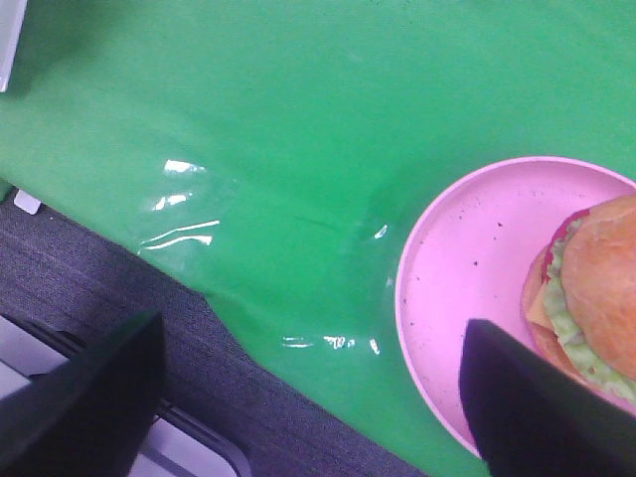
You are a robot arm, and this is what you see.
- need distance the burger at pixel (596, 298) to the pink plate at pixel (467, 258)
Report lengths in metres. Just the number.
= 0.097
- Has the burger at pixel (596, 298) got more than 0.39 meters of space between it and the camera?
= no
- distance camera pixel (19, 40)
Report lengths in metres. Just the number.
= 0.401
- Estimate how far pixel (19, 40) lies from pixel (494, 55) in the physical scene. Report lengths in metres. Just the number.
= 0.380
- What's the z-distance of the pink plate at pixel (467, 258) from the camera, in metres? Just the number.
= 0.352
- Calculate the distance from pixel (464, 438) to pixel (90, 118). Report lengths in metres. Just the number.
= 0.344
- Which would the camera see as farther away: pixel (262, 336) or pixel (494, 55)?
= pixel (494, 55)
